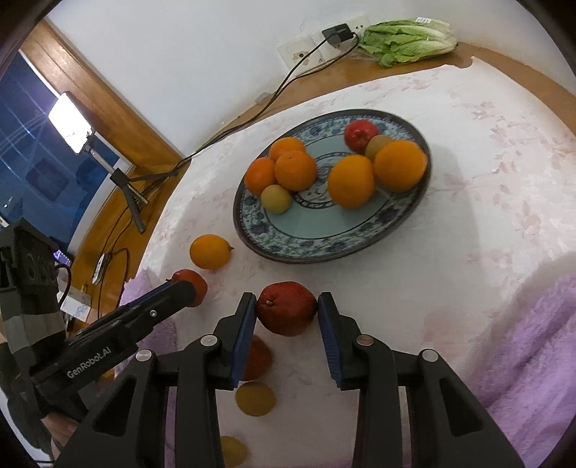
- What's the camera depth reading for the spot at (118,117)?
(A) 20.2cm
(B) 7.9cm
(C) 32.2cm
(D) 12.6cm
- C
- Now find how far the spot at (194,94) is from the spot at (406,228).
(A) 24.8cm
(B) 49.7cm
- B
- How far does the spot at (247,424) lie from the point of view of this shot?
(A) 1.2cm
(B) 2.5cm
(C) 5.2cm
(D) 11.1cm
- D
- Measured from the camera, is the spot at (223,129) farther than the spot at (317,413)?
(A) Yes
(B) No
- A
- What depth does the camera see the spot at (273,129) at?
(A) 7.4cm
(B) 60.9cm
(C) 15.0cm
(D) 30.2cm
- D
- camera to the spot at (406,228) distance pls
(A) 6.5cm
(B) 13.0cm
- B
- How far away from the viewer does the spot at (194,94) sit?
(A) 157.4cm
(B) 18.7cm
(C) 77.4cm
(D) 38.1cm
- D
